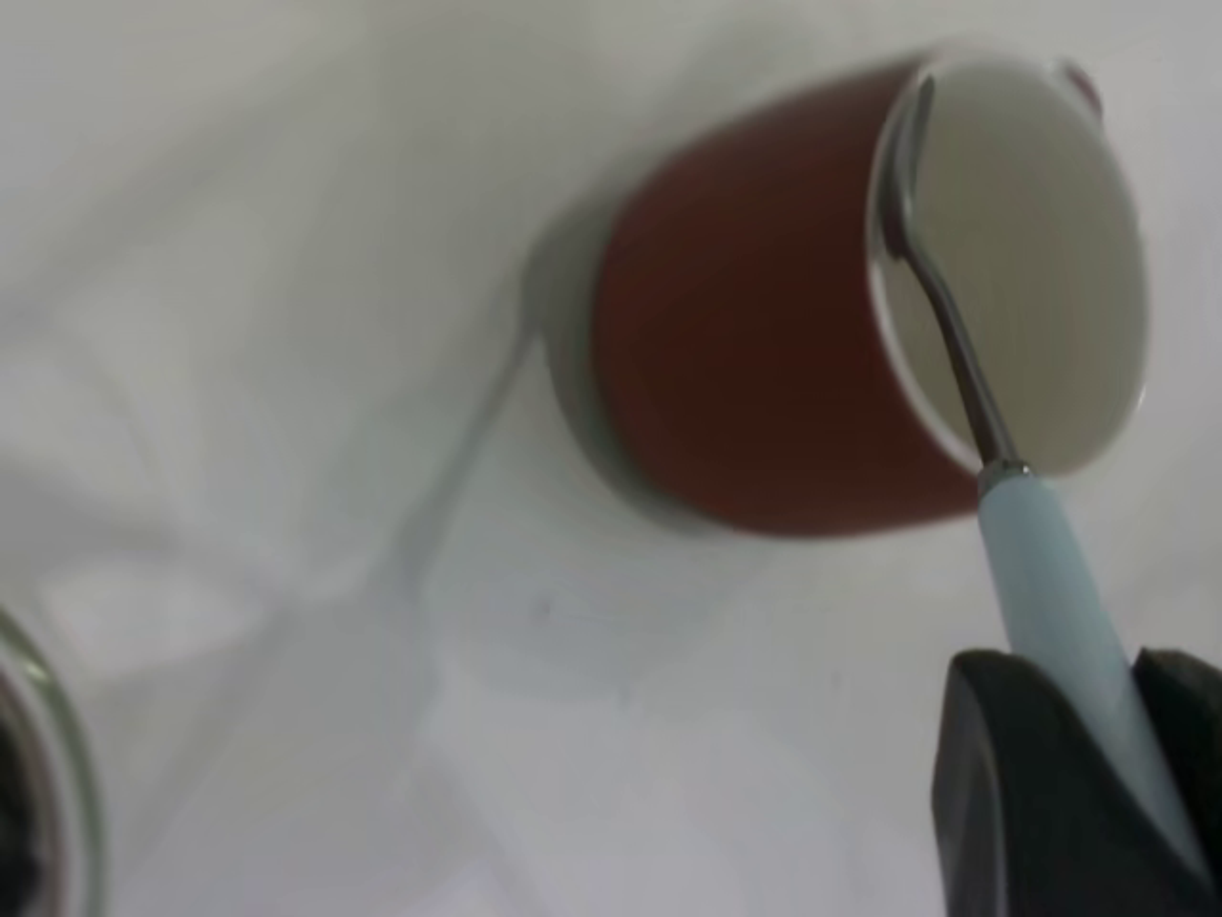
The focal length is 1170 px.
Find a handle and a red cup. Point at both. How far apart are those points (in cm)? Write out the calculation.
Handle: pixel (1058, 625), depth ≈ 11.2 cm
Red cup: pixel (774, 390), depth ≈ 21.6 cm
Gap across the image ≈ 3.3 cm
Depth gap = 21.6 − 11.2 = 10.4 cm
Distance = √(gap across the image² + depth gap²) = √(3.3² + 10.4²) = 10.9 cm
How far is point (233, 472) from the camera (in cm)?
22.5
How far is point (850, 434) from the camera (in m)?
0.210
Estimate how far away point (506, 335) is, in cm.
25.9
